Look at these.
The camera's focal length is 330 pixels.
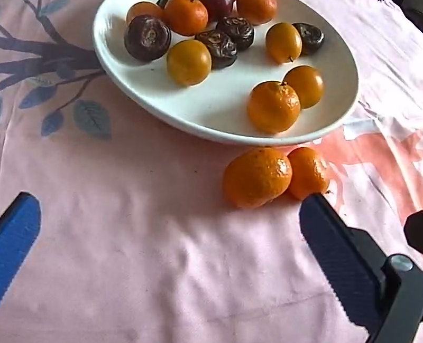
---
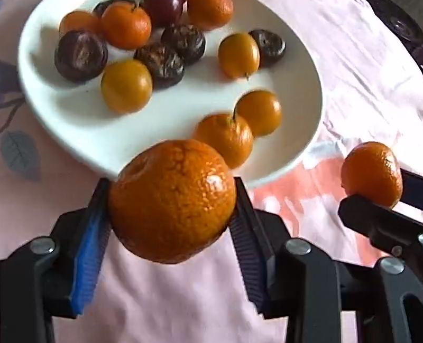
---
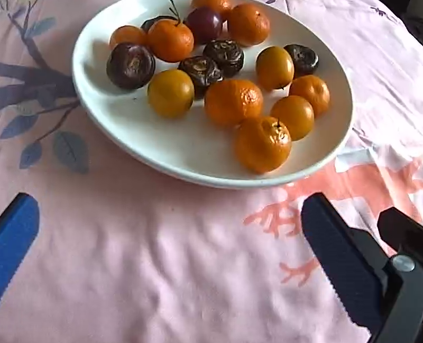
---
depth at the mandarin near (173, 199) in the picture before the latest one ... 95 millimeters
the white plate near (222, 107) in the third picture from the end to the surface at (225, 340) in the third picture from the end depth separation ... 85 millimeters
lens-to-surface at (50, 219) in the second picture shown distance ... 184 millimeters
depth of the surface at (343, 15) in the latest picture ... 420 millimeters
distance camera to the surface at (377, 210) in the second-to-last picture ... 138 millimeters
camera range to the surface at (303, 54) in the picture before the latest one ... 287 millimeters
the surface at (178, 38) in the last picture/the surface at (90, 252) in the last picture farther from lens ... The surface at (178, 38) in the last picture
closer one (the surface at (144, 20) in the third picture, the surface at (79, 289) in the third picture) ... The surface at (79, 289) in the third picture
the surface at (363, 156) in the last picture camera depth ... 278 millimeters
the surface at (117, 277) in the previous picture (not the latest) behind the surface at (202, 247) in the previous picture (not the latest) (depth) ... 78 millimeters
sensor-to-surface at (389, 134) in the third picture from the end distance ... 286 millimeters
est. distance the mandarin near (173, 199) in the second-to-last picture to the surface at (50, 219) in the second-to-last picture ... 127 millimeters
